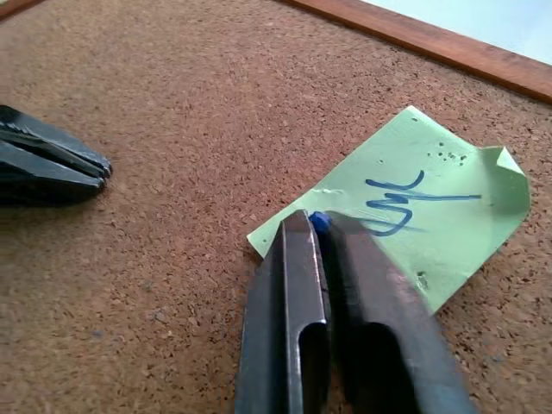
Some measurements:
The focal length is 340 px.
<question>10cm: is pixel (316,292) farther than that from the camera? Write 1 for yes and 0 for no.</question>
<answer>0</answer>
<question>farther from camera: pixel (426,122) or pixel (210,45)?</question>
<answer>pixel (210,45)</answer>
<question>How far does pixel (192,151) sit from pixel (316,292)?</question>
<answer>8.5cm</answer>
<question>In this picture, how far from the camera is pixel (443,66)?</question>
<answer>13.9cm</answer>
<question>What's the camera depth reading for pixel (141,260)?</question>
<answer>10.8cm</answer>
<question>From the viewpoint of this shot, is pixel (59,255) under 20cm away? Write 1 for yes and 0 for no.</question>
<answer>1</answer>
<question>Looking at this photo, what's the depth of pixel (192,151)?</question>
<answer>13.0cm</answer>
